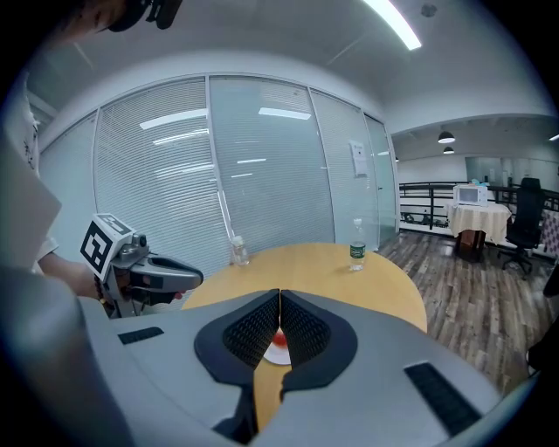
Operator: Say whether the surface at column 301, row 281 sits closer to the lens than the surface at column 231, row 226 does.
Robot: yes
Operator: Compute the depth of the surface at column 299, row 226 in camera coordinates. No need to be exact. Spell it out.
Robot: forty-nine inches
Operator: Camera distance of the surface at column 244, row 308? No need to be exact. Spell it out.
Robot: three inches
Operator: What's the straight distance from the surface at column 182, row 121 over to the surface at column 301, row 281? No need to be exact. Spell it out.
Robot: fifty-three inches
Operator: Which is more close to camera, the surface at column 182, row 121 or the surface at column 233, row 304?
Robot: the surface at column 233, row 304
